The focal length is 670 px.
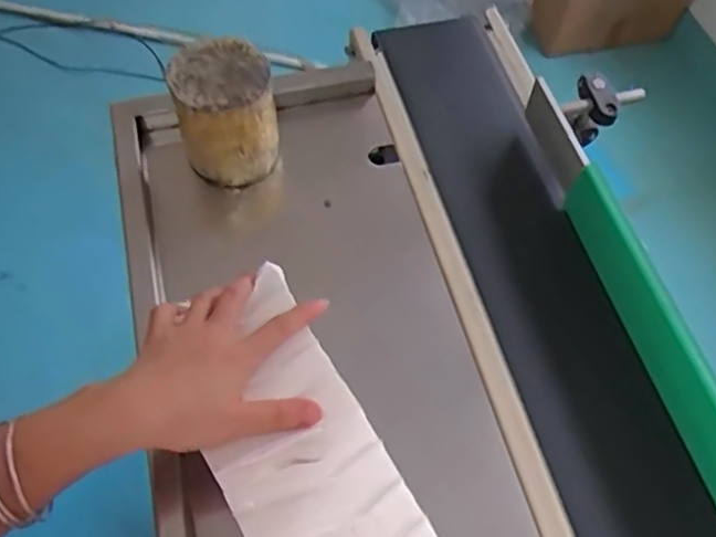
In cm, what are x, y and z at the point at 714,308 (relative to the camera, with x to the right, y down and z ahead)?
(89.7, 10.1, 168.8)

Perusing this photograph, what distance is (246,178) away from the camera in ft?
1.90

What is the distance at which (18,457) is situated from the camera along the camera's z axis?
35.4 cm

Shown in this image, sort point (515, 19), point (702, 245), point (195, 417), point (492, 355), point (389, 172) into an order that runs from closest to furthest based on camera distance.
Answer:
1. point (195, 417)
2. point (492, 355)
3. point (389, 172)
4. point (702, 245)
5. point (515, 19)

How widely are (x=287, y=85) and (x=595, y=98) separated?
27.8cm

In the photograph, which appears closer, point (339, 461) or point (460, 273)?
point (339, 461)

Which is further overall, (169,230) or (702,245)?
(702,245)

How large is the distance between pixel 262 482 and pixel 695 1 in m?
2.04

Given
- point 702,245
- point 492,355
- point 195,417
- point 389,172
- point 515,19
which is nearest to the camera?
point 195,417

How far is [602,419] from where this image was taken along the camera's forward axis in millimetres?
589

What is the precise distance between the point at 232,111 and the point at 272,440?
9.95 inches

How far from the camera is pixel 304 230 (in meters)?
0.62

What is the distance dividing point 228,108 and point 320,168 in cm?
12.7

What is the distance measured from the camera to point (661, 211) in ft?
5.52

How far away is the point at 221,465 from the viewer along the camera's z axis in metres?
0.40

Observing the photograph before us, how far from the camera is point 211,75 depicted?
0.51m

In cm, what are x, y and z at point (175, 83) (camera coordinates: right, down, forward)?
(-14.4, -14.5, 52.1)

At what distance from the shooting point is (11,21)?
1871 millimetres

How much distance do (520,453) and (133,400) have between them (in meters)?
0.27

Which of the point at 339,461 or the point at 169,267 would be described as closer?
the point at 339,461

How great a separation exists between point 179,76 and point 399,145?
20.6cm

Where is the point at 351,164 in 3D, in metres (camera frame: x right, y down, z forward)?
(-0.006, -0.096, 0.612)

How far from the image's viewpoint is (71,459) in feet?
1.19
